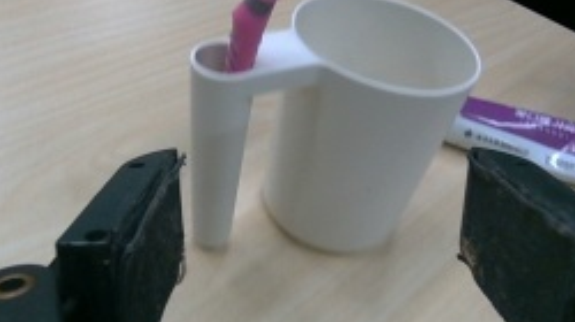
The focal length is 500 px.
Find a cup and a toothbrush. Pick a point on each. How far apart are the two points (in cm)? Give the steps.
Cup: pixel (334, 189), depth ≈ 20.8 cm
Toothbrush: pixel (254, 12), depth ≈ 14.8 cm
Offset in the image plane ≈ 6.5 cm
Depth offset = 20.8 - 14.8 = 6.0 cm
Distance = √(offset in the image plane² + depth offset²) = √(6.5² + 6.0²) = 8.8 cm
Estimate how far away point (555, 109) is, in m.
0.370
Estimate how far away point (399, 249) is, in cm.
24.6
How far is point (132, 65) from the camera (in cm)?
31.9
